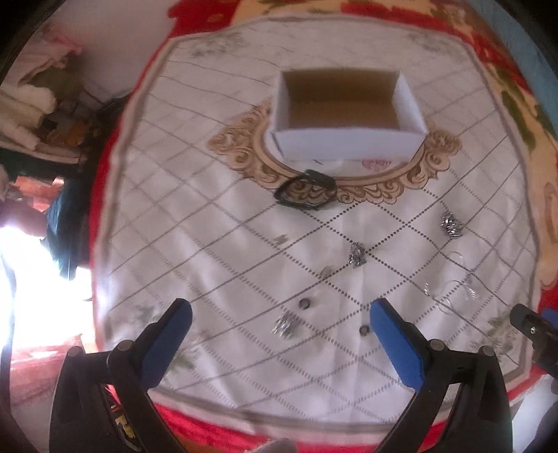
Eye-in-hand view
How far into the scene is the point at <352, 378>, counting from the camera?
215 millimetres

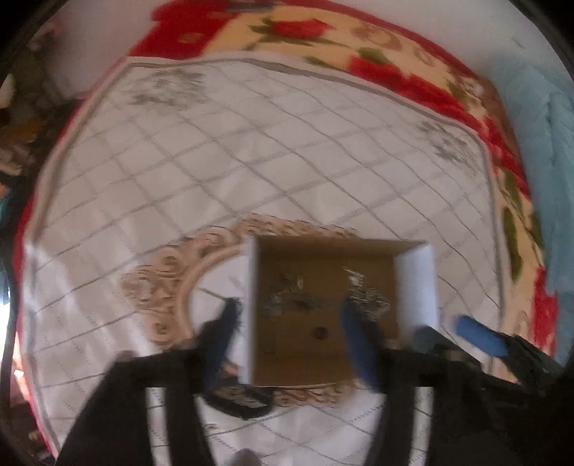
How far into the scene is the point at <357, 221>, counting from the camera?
261 millimetres

